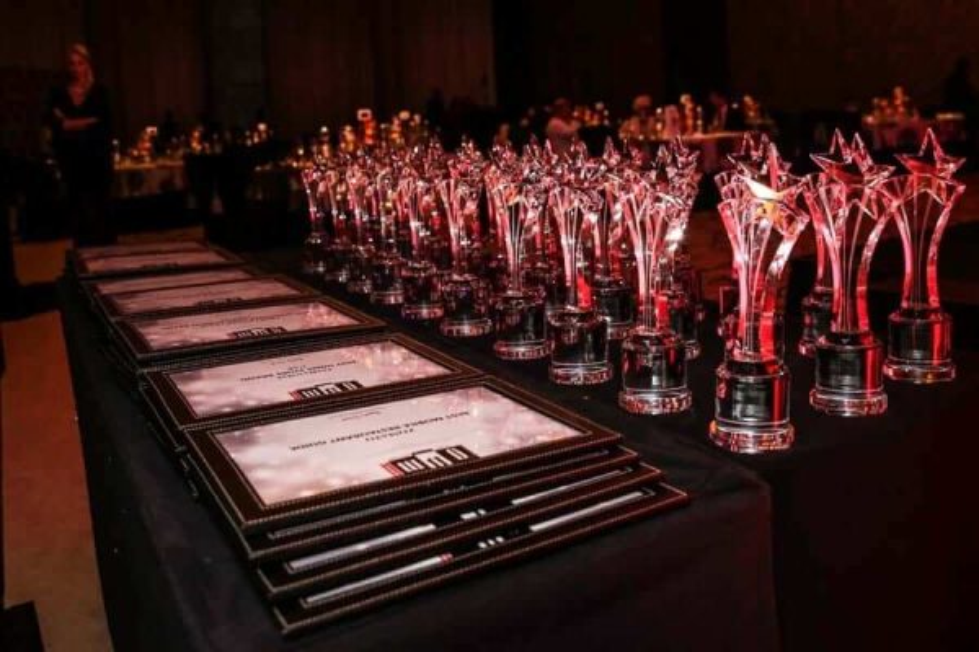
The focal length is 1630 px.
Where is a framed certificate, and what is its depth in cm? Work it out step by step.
Position in the image: (416, 507)
Edge pixels: (237, 540), (638, 462)
Size in pixels = √((638 − 237)² + (540 − 462)²) = 409 px
Actual size ≈ 31.2 cm
Distance = focal length × actual size ÷ size in pixels = 1630 × 31.2 ÷ 409 = 124.3 cm
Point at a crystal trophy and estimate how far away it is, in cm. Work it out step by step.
Position in the image: (756, 315)
Edge pixels: (749, 452), (769, 145)
Size in pixels = √((769 − 749)² + (452 − 145)²) = 308 px
Actual size ≈ 27.7 cm
Distance = focal length × actual size ÷ size in pixels = 1630 × 27.7 ÷ 308 = 146.6 cm
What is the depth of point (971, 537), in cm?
160.8
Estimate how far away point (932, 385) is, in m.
1.61
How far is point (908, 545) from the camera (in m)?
1.53
